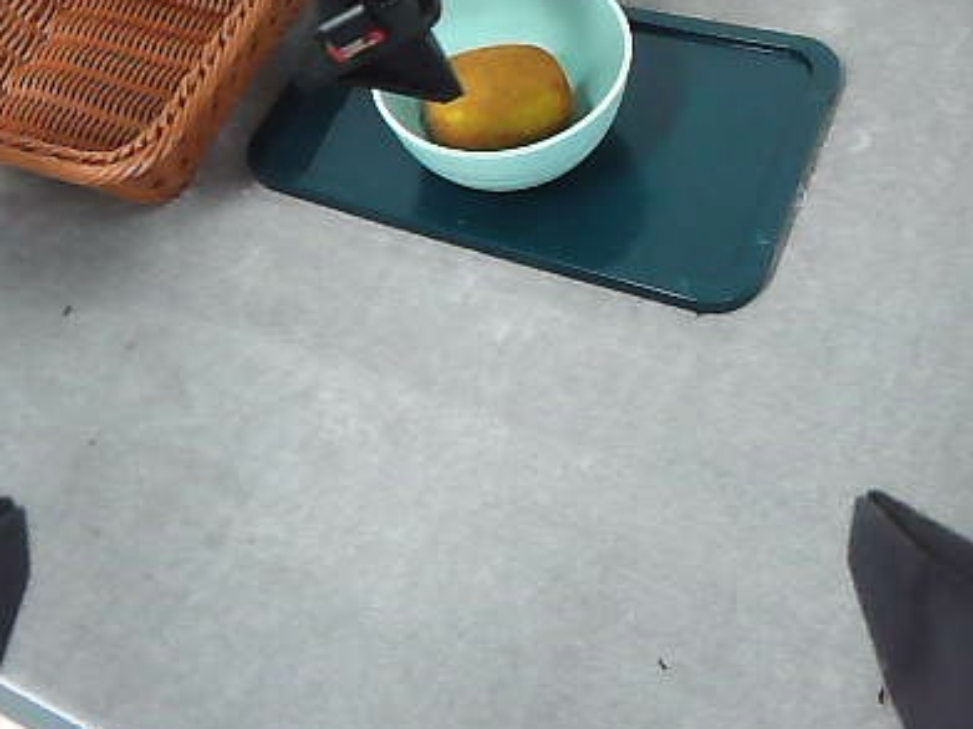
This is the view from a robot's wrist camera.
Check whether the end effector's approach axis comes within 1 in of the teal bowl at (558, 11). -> no
